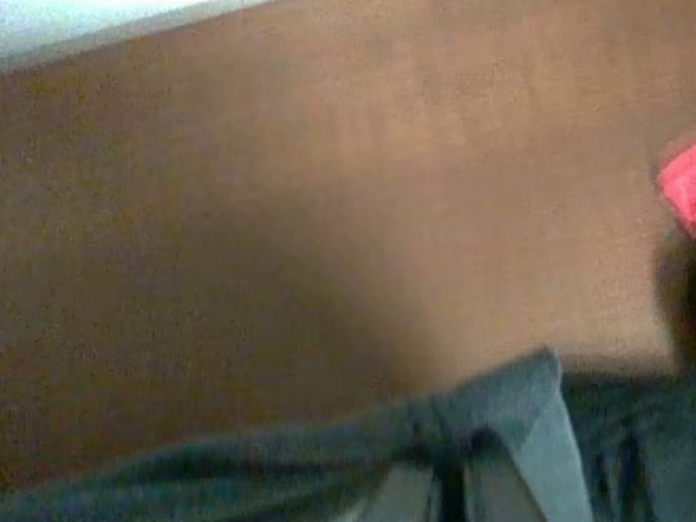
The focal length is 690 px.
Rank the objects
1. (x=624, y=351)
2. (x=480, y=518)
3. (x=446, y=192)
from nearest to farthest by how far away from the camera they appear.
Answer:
(x=480, y=518) → (x=624, y=351) → (x=446, y=192)

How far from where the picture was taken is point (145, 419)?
45.9cm

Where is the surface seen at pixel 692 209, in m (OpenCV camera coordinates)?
(0.212, -0.031, 0.397)

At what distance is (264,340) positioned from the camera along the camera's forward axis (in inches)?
17.71

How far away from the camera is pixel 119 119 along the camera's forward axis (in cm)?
49.4

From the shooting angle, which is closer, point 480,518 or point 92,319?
point 480,518

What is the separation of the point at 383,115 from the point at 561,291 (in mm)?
163

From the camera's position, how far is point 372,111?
1.497 feet

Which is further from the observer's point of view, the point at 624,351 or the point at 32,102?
the point at 32,102

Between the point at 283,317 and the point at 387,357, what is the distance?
0.233 feet

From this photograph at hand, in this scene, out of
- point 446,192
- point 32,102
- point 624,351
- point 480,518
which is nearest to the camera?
point 480,518

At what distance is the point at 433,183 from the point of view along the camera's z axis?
44.0 centimetres

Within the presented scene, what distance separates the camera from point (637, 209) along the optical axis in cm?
41.0

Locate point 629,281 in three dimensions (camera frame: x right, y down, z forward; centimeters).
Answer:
(17.3, 1.3, 40.5)

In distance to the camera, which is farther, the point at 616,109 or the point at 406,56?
the point at 406,56

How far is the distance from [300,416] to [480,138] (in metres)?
0.208

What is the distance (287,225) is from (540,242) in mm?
163

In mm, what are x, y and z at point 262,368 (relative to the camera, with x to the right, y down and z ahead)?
(-51, 66, 448)

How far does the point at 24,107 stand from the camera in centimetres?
51.0

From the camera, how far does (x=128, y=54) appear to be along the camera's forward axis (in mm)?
500

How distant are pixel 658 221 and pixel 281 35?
282mm

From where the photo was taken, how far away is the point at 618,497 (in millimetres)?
365

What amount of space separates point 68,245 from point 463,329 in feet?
0.879
